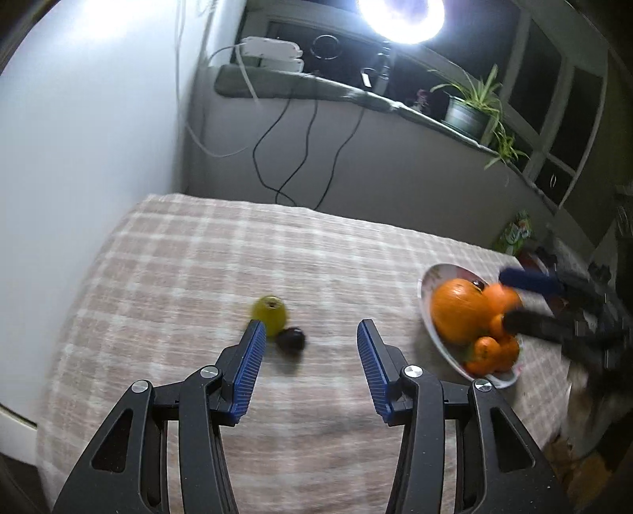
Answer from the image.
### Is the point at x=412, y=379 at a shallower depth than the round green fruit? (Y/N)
Y

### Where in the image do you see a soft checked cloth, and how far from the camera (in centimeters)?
x=237, y=253, 25.4 cm

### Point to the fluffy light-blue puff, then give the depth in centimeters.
not in the image

